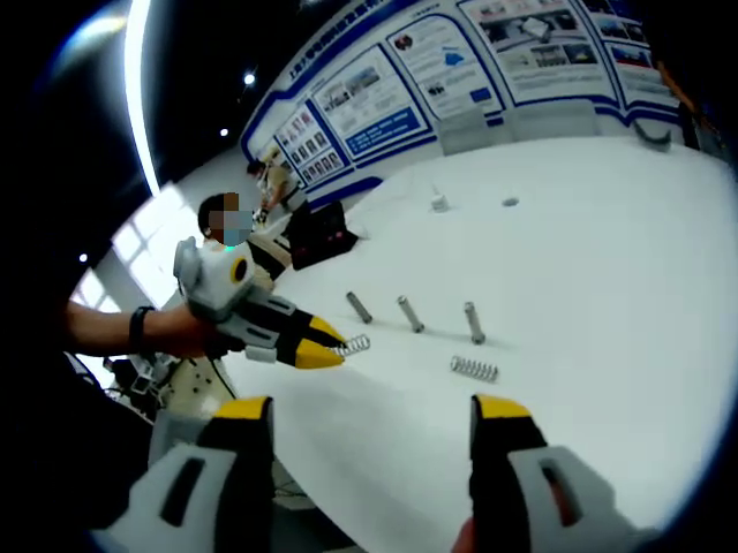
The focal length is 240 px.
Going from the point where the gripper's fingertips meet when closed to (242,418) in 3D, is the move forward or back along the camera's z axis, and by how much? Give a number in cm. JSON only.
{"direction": "back", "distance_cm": 5.1}

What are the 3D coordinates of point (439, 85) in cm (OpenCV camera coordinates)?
(57.7, -171.8, 149.6)

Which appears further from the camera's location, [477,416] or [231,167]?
[231,167]

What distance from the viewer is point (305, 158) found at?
10.142 feet

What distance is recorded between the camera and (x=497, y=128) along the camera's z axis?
5.017ft

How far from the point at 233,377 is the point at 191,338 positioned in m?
0.31

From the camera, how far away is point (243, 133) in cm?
329.9

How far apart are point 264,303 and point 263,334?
4.3cm

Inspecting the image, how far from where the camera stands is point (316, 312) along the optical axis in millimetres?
482

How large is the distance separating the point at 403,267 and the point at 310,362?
27.7cm

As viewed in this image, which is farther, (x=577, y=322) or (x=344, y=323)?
(x=344, y=323)

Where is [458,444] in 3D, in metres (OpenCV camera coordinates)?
(0.077, 0.143, 0.175)

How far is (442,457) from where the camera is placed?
0.17 meters

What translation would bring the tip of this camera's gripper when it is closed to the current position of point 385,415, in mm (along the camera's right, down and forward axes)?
(10, 79, 111)

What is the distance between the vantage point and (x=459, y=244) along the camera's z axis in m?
0.41

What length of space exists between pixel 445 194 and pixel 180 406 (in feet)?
11.31

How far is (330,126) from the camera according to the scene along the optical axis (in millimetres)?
2447

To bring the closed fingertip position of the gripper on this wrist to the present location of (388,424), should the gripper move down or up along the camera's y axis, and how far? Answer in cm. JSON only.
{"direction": "down", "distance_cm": 8.5}

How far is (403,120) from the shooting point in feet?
6.47

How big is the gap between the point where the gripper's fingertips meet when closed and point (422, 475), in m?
0.12

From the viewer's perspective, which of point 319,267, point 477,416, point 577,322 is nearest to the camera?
point 477,416

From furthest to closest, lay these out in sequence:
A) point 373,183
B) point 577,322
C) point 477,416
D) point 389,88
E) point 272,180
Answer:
1. point 373,183
2. point 272,180
3. point 389,88
4. point 577,322
5. point 477,416

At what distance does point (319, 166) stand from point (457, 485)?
3567 millimetres

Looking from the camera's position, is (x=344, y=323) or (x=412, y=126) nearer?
(x=344, y=323)

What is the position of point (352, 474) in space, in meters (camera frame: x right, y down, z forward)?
(-0.021, 0.194, 0.194)

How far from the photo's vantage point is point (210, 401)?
1.80 m

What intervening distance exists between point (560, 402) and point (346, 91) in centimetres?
287.2
